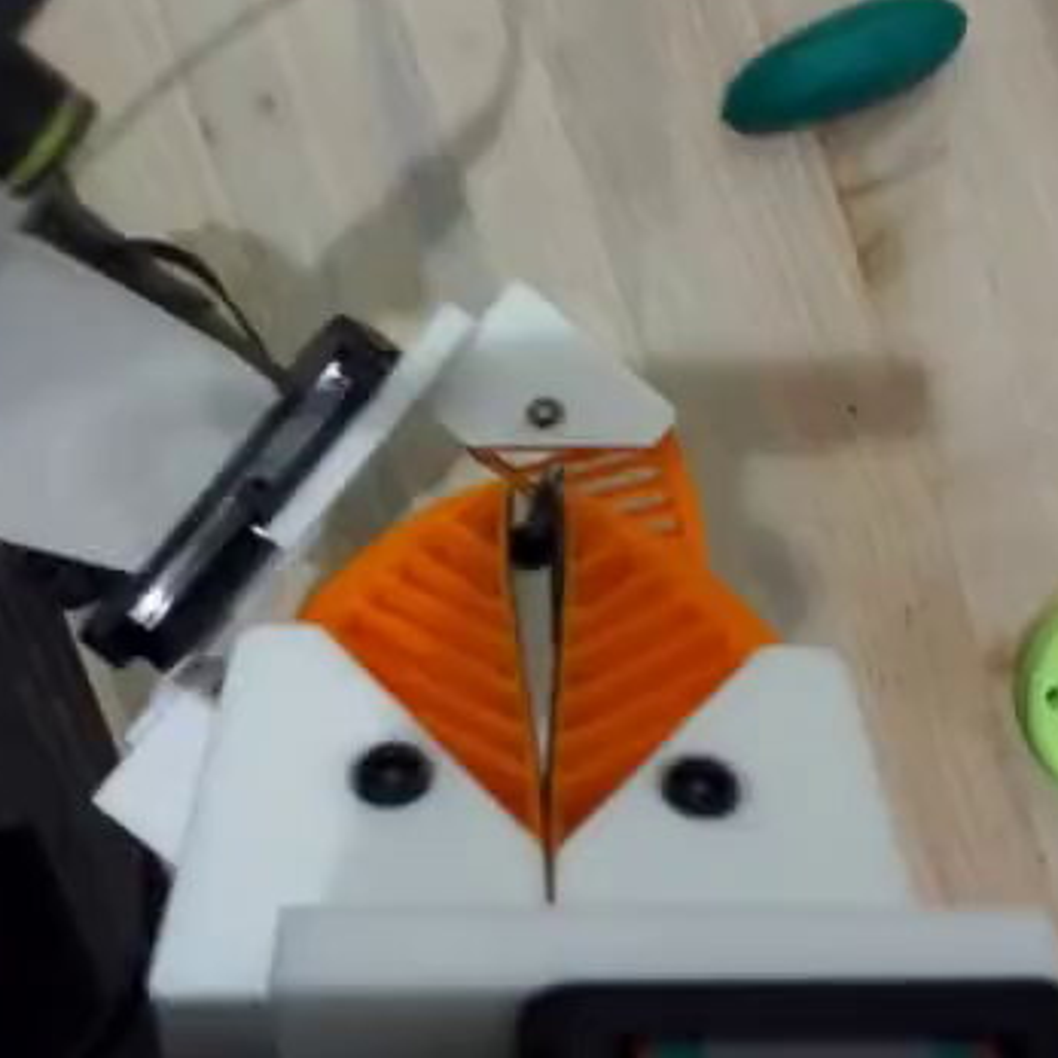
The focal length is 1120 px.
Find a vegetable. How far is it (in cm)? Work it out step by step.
Location: (846, 59)
Opposite edges: (721, 114), (965, 12)
Apparent span = √((965 - 721)² + (114 - 12)²) = 264 px
True span ≈ 9.3 cm
Distance from the camera = focal length · true span / apparent span = 1120 · 9.3 / 264 = 39.5 cm
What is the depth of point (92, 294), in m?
0.207
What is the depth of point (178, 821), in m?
0.282
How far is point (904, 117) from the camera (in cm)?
43.2
